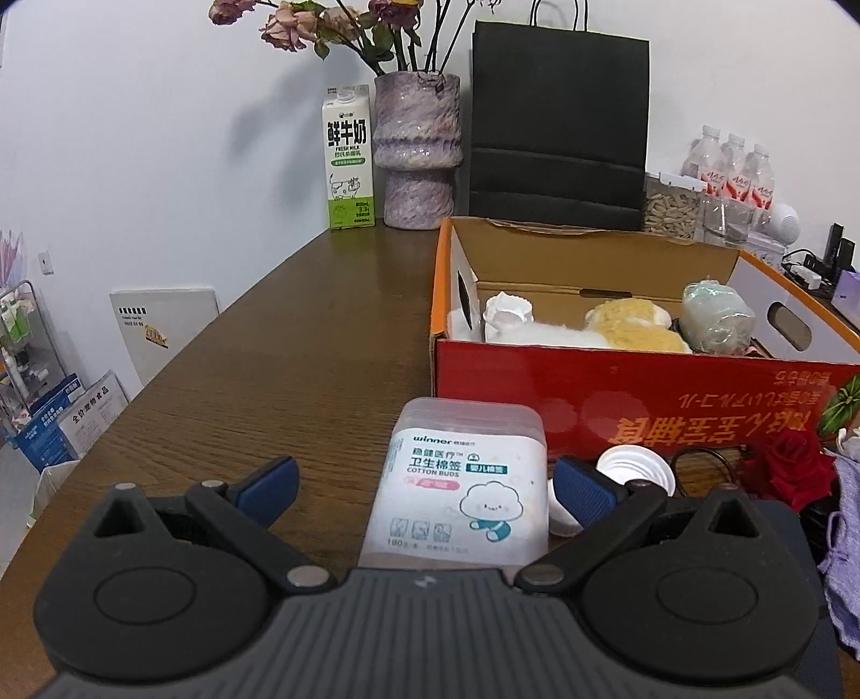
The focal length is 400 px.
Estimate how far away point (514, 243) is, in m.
0.368
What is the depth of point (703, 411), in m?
0.172
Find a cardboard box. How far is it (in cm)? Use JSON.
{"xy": [595, 399], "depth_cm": 17.2}
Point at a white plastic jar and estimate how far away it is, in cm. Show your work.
Location: (461, 496)
Edge pixels: (380, 481), (547, 494)
Span in pixels = √((547 − 380)² + (494 − 481)²) = 168 px
Real span ≈ 6.2 cm
Distance from the camera = focal length × real span / span in pixels = 400 × 6.2 / 168 = 14.8 cm
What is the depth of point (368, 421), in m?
0.236
